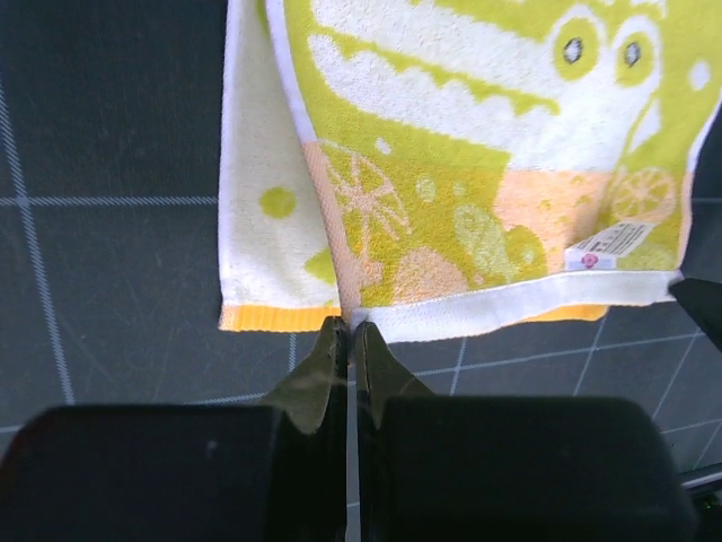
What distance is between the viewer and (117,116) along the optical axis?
0.16 meters

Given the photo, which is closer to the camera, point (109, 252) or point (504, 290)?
point (109, 252)

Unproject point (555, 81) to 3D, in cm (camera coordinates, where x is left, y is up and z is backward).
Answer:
(-8.7, 8.6, -19.8)

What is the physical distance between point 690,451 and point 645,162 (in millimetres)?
351

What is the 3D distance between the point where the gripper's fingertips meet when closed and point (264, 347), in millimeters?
91

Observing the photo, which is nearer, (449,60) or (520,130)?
(449,60)

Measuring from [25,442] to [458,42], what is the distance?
0.619 feet

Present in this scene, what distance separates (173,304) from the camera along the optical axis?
7.85 inches

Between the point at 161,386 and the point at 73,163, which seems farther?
the point at 161,386

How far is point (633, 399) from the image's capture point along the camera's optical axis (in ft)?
1.17

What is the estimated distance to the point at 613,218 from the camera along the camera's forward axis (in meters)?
0.24

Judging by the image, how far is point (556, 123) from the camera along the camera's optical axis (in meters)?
0.21

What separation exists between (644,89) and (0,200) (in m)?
0.28

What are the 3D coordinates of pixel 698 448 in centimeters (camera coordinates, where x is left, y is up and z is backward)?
(-33.4, -17.4, -43.4)

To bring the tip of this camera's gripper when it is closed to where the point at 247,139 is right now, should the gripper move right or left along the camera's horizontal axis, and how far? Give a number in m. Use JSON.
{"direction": "left", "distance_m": 0.042}

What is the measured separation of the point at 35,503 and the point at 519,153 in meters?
0.21

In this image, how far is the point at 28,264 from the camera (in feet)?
0.57

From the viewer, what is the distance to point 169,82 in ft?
0.53

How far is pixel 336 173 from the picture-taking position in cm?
17.4

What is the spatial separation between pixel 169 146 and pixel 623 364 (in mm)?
335

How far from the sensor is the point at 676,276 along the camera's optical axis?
24.9 cm

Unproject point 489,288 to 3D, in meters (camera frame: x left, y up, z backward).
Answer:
(-0.058, -0.007, -0.203)

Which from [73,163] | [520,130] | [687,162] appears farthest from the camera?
[687,162]

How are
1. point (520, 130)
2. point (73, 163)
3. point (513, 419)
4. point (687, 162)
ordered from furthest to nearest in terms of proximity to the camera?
point (687, 162)
point (520, 130)
point (73, 163)
point (513, 419)

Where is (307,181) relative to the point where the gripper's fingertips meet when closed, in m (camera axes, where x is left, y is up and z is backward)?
(0.020, 0.057, -0.037)

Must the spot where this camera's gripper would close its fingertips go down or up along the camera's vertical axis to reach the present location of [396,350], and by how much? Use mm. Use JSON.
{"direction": "down", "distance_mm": 26}

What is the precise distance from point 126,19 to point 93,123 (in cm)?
3.8
